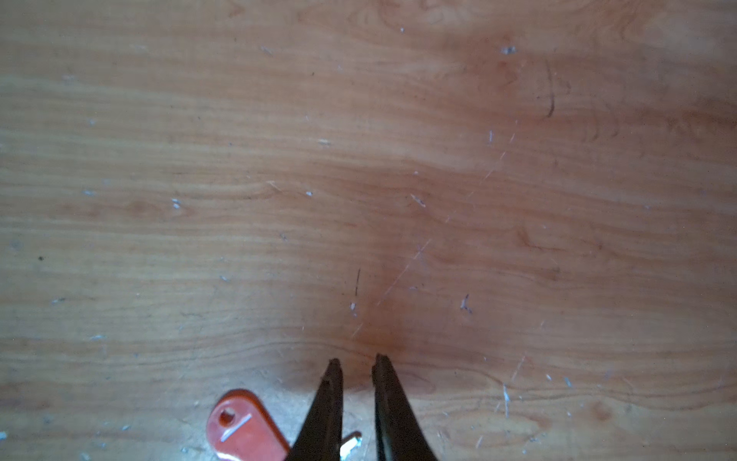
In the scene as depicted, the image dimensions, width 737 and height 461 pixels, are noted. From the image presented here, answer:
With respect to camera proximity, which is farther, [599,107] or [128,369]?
[599,107]

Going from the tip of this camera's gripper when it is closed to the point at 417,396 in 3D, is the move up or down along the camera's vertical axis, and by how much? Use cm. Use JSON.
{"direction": "down", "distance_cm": 2.1}

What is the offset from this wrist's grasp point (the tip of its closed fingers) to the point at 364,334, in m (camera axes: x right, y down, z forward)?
(0.001, -0.005, 0.021)

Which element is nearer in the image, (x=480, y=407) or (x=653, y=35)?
(x=480, y=407)

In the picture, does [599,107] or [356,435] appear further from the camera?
[599,107]

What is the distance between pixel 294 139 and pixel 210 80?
0.05 meters

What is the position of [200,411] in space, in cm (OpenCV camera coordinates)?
(-6.8, 7.4, 11.0)

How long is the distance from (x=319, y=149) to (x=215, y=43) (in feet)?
0.22

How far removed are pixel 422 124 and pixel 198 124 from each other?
4.13 inches

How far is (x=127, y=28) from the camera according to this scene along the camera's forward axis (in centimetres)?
11.9

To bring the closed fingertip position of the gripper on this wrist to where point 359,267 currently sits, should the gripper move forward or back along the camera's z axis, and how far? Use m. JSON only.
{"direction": "forward", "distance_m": 0.023}

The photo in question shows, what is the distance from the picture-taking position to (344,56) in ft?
0.41

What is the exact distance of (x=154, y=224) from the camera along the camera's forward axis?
114 mm

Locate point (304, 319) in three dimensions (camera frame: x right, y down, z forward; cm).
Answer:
(-2.5, 3.9, 11.5)

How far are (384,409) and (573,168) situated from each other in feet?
0.45

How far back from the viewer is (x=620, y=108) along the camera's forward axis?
0.440 feet

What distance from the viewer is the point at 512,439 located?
0.12 metres

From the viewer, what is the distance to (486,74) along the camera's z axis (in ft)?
0.43

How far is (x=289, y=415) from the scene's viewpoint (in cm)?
11.2

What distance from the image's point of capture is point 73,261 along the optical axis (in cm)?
11.1

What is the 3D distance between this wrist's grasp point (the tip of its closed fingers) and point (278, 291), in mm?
49

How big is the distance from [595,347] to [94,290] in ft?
0.75

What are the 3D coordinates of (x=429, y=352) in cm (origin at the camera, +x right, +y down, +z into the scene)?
(3.1, 5.4, 11.8)

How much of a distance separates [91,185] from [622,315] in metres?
0.25

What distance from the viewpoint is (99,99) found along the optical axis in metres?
0.12
